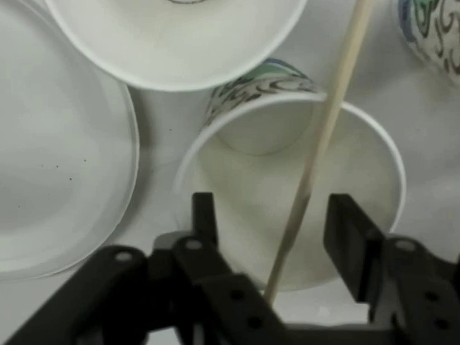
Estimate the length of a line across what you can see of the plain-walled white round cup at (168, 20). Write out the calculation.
Real span ≈ 7.7 cm
Edges: (56, 20), (297, 20)
Span in pixels = 297 − 56 = 241 px
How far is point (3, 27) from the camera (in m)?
0.26
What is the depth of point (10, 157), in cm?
29.8
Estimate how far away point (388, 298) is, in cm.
10.6
